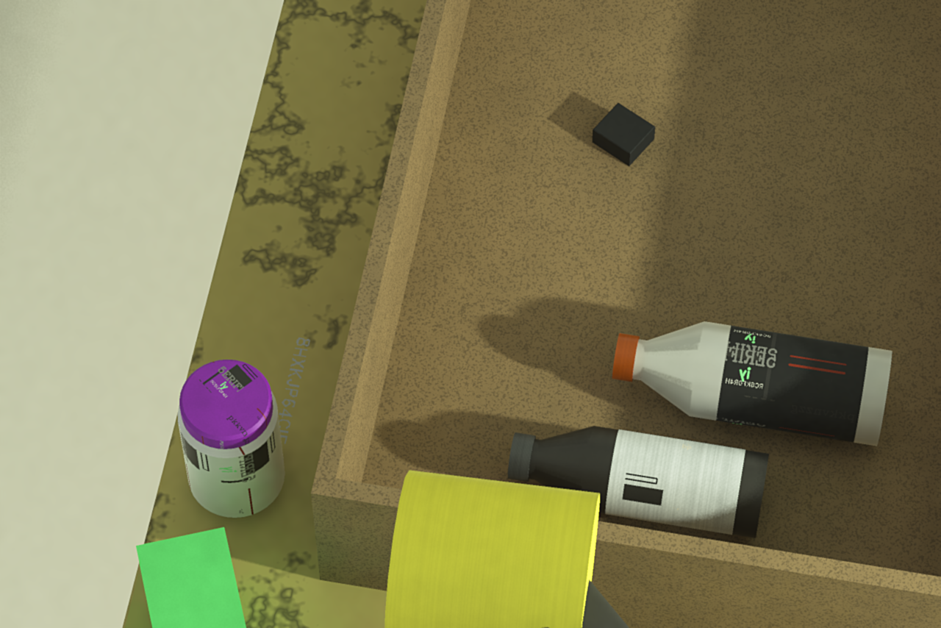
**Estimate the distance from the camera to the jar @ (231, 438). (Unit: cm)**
About 196 centimetres

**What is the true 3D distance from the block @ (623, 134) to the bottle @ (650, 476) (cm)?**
About 28 centimetres

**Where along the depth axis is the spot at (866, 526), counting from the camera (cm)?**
About 205 centimetres

